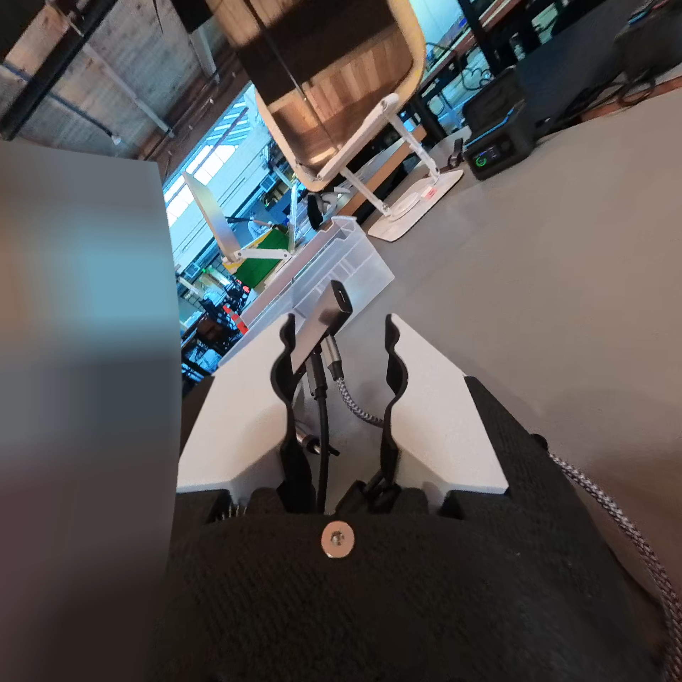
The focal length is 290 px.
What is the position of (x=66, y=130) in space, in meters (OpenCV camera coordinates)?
(-3.416, -2.624, 3.562)

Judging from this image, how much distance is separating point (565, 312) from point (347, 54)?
515 mm

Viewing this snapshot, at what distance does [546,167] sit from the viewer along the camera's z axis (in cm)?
31.7

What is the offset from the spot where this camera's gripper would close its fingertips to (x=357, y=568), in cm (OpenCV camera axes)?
(0.3, 5.1, -10.7)

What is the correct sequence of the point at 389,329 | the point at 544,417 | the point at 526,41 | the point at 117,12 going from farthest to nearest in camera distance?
the point at 117,12 > the point at 526,41 > the point at 544,417 > the point at 389,329

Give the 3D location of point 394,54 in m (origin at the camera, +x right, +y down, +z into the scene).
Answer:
(0.076, -0.408, 0.407)

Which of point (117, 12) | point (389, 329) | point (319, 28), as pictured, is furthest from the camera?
point (117, 12)

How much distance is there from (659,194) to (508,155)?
8.76 inches

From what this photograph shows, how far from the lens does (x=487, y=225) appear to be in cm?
32.7

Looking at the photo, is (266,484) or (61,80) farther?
(61,80)

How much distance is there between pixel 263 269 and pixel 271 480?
123.3 centimetres

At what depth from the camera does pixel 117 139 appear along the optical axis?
13.919 ft

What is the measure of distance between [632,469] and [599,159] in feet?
0.937

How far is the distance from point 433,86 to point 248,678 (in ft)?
9.741

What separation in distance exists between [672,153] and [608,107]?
6.20 inches

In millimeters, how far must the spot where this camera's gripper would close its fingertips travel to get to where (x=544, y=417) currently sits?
124

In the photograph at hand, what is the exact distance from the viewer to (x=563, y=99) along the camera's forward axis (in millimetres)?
376

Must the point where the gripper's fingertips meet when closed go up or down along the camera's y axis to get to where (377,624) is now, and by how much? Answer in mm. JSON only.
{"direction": "down", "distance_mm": 54}

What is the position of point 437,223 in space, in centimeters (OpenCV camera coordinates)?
(14.7, -18.0, 43.9)

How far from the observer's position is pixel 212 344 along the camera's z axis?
15.010 ft

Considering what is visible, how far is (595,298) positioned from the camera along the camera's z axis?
17.9cm

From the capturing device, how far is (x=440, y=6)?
366.7 cm

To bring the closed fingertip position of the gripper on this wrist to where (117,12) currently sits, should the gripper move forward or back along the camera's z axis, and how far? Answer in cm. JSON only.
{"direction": "forward", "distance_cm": 291.2}

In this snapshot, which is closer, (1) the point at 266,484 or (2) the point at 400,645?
(2) the point at 400,645

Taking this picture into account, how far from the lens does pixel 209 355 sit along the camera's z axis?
4.812m

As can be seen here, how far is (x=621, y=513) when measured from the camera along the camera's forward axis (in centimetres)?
11.1
